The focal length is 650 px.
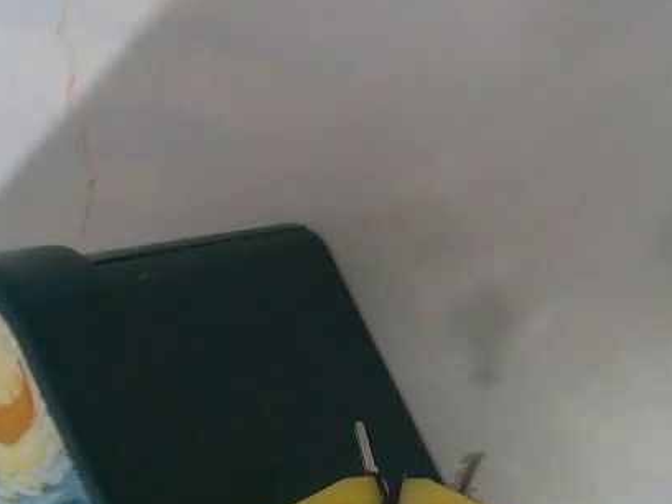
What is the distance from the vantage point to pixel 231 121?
0.16m

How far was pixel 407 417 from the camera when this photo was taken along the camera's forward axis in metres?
0.14

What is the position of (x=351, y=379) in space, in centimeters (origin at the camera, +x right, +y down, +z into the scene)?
(0.3, 2.6, 13.1)

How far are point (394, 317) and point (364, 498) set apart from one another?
0.210 feet

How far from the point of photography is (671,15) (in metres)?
0.10

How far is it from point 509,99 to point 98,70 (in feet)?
0.39

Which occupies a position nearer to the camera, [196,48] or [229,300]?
[229,300]

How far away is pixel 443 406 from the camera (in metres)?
0.14

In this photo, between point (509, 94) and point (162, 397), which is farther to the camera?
point (509, 94)

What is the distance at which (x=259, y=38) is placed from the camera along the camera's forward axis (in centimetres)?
15.3

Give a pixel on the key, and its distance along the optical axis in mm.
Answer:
[366,452], 121 mm

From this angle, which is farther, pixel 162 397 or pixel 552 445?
pixel 552 445

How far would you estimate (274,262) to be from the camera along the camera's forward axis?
130mm

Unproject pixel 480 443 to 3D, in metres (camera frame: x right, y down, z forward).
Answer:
(0.031, 0.041, 0.136)

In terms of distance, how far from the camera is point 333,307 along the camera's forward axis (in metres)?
0.14

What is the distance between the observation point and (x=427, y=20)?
129 millimetres
